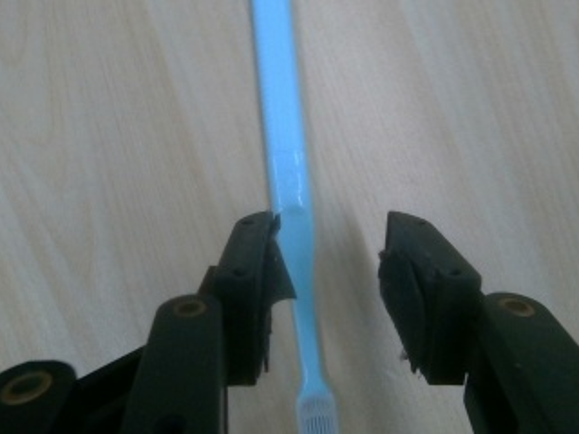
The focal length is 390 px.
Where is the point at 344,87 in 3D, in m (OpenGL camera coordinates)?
(0.018, 0.043, -0.129)

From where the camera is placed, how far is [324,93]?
0.425ft

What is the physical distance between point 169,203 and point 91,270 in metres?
0.034

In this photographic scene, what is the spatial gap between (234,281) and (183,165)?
0.235 feet

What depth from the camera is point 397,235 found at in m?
0.089

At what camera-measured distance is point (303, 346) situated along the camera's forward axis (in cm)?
12.6

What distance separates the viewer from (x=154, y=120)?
13.1 cm

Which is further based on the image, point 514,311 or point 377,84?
point 377,84

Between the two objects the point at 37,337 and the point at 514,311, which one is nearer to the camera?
the point at 514,311

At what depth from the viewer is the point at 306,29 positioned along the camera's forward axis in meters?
0.130

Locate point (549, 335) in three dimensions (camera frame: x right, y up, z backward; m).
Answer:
(0.040, -0.018, -0.060)

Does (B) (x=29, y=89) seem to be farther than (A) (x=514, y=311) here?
Yes

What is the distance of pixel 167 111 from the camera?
13.1 centimetres

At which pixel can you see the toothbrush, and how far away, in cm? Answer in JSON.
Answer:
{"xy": [290, 181], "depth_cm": 12.7}

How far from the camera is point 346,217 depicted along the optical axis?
0.128m

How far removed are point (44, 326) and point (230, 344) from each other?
9.2 centimetres

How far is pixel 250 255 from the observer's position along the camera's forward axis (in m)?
0.076
